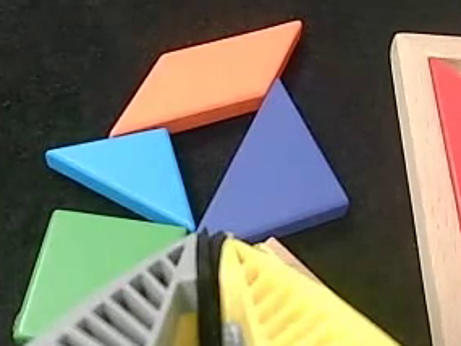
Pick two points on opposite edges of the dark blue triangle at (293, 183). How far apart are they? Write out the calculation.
True span ≈ 3.3 cm
Edges: (236, 153), (346, 212)
Span in pixels = √((346 − 236)² + (212 − 153)²) = 125 px
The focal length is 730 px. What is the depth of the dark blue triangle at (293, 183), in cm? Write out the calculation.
Depth = focal length × true span ÷ span in pixels = 730 × 3.3 ÷ 125 = 19.3 cm
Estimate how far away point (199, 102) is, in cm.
20.7
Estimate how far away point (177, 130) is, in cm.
20.6
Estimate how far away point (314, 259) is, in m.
0.191
